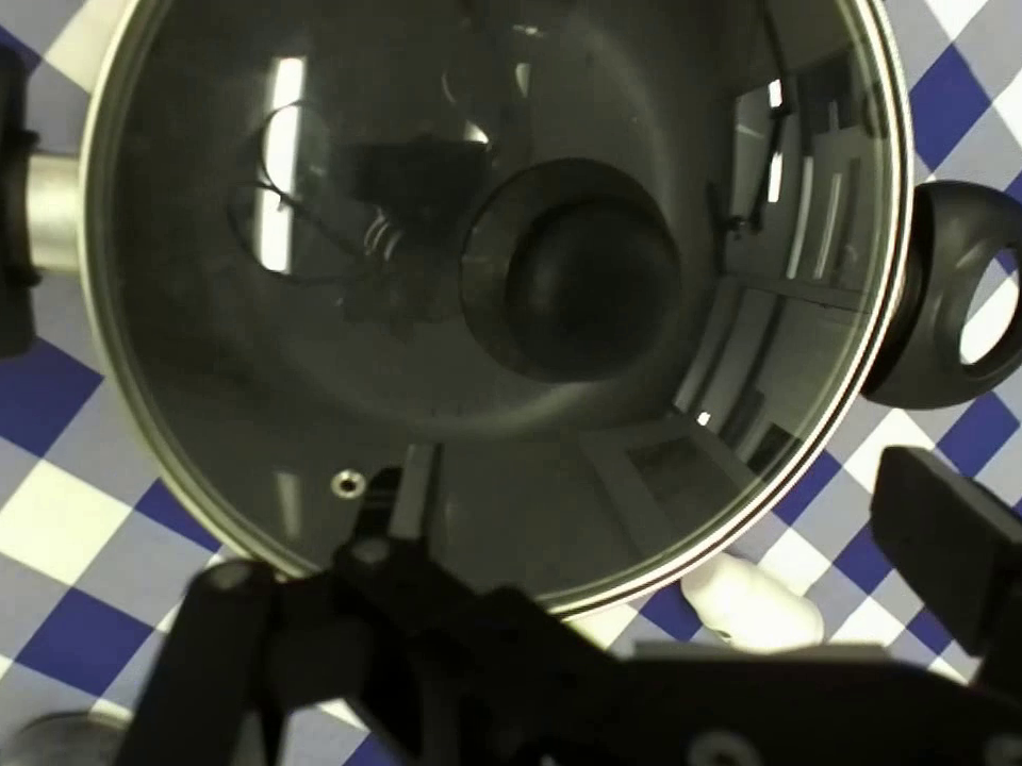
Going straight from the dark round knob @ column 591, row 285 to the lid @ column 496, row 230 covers 3 cm.
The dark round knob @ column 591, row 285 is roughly 4 cm across.
